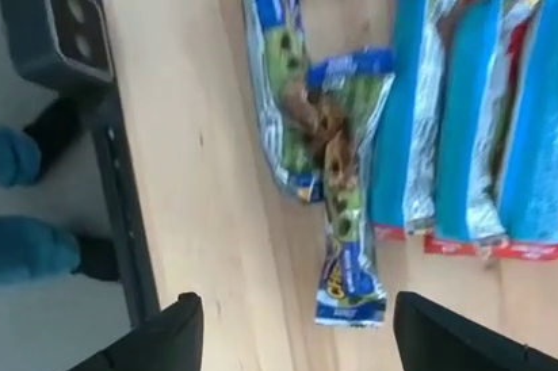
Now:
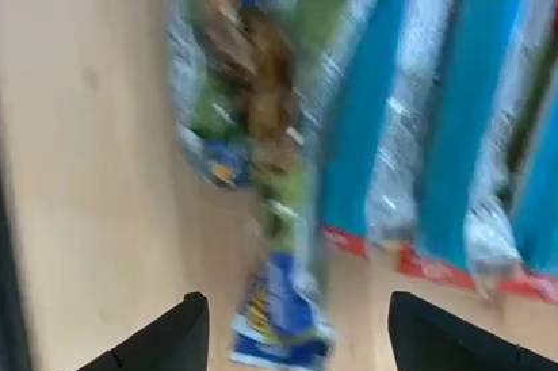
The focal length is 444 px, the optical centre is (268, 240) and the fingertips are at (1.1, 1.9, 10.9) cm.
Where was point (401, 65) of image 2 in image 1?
[416, 117]
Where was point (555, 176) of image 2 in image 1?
[522, 176]
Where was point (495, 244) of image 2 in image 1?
[488, 225]
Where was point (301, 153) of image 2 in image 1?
[358, 177]
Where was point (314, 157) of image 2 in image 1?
[365, 179]
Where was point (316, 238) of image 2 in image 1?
[366, 232]
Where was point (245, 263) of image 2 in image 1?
[320, 254]
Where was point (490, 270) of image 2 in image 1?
[487, 243]
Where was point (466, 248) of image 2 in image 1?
[469, 230]
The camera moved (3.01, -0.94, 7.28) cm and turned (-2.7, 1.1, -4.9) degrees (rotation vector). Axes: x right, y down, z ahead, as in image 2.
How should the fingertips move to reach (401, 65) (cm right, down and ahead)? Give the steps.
Match in image 1: (416, 117)
Lens distortion: small
With the camera's turn undone = (416, 117) rotated by (2.7, -1.1, 4.9) degrees = (419, 108)
Parallax in y = 108 - 65 = 43 px
Pixels from centre = 108 - 240 = -132 px
Depth = (focal length * move down - pixels from centre * move ahead) / parallax = (444 * (-0.94) - (-132) * 7.28) / 43 = (-417.36 - (-960.96)) / 43 = 543.6 / 43 = 12.6 cm
Right of the camera = (x - centre x) * depth / focal length = (401 - 268) * 12.6 / 444 = 3.8 cm
Down from the camera = (y - centre y) * depth / focal length = (65 - 240) * 12.6 / 444 = -5.0 cm
From the fingertips = (right, down, depth) - fingertips = (3.8, -5.0, 12.6) - (1.1, 1.9, 10.9) = (2.7, -6.9, 1.7) cm
Between the fingers? no
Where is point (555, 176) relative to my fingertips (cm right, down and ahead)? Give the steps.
Match in image 1: (522, 176)
Lens distortion: small
With the camera's turn undone = (522, 176) rotated by (2.7, -1.1, 4.9) degrees = (518, 177)
Parallax in x = 518 - 555 = -37 px
Pixels from centre = 518 - 268 = 250 px
Depth = (focal length * move right - pixels from centre * move ahead) / parallax = (444 * 3.01 - 250 * 7.28) / (-37) = (1336.44 - 1820) / (-37) = -483.56 / (-37) = 13.1 cm
Right of the camera = (x - centre x) * depth / focal length = (555 - 268) * 13.1 / 444 = 8.5 cm
Down from the camera = (y - centre y) * depth / focal length = (176 - 240) * 13.1 / 444 = -1.9 cm
From the fingertips = (right, down, depth) - fingertips = (8.5, -1.9, 13.1) - (1.1, 1.9, 10.9) = (7.4, -3.8, 2.2) cm
Between the fingers? no
